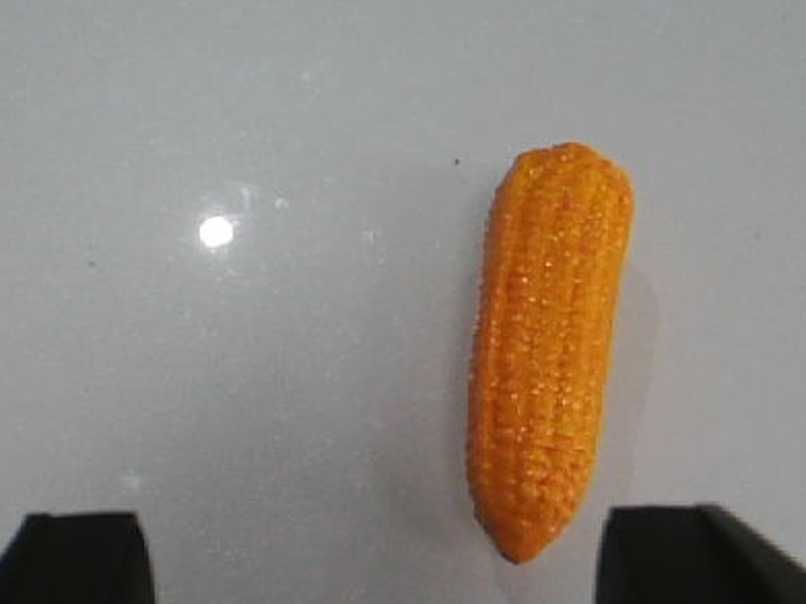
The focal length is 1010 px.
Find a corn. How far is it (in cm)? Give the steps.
Location: (547, 345)
Opposite edges: (510, 560), (571, 144)
Size in the image = sqrt((571 - 510)^2 + (560 - 144)^2) = 420 px
Physical size ≈ 13.4 cm
Distance = focal length * physical size / size in the image = 1010 * 13.4 / 420 = 32.2 cm
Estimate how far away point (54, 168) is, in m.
0.393
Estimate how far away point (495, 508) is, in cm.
29.4
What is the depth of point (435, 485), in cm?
32.7
